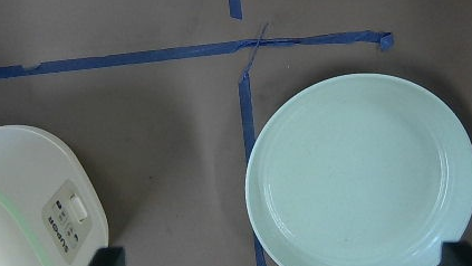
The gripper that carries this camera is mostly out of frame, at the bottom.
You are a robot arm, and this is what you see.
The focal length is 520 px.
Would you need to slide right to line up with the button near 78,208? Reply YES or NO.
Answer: NO
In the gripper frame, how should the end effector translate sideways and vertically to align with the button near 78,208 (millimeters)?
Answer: left by 136; down by 69
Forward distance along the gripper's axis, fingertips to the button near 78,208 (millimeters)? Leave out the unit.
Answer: 225
